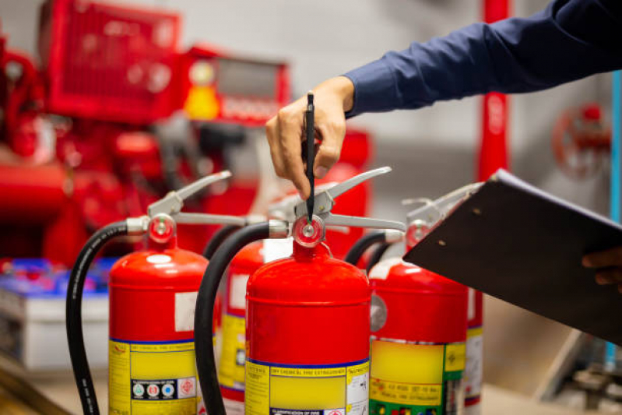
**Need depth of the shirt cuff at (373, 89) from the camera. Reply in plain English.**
The range from the camera to the shirt cuff at (373, 89) is 1532 mm.

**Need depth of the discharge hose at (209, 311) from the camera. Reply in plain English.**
The range from the camera to the discharge hose at (209, 311) is 1325 mm.

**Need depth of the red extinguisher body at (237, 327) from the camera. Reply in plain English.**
The range from the camera to the red extinguisher body at (237, 327) is 1620 mm.

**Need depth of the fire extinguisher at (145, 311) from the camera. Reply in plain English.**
The range from the camera to the fire extinguisher at (145, 311) is 1499 mm.

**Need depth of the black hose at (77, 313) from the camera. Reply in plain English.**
The range from the camera to the black hose at (77, 313) is 1538 mm.

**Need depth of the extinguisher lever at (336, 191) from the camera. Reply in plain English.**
The range from the camera to the extinguisher lever at (336, 191) is 1395 mm.

